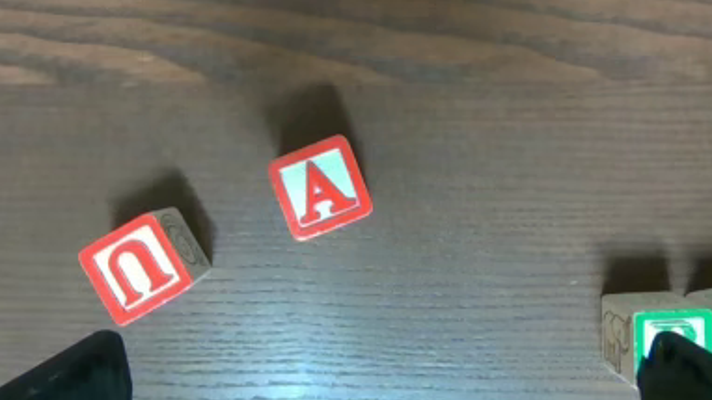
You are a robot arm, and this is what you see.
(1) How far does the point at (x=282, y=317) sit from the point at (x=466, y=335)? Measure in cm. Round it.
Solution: roughly 7 cm
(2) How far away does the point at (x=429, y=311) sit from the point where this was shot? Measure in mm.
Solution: The camera is 247 mm from the point at (x=429, y=311).
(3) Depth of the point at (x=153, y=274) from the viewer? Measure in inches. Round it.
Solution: The depth is 8 in.
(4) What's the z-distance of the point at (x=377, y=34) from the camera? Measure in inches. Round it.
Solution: Depth: 9 in.
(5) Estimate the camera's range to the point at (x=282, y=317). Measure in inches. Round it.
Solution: Its depth is about 10 in.
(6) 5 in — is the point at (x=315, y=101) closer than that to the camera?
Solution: no
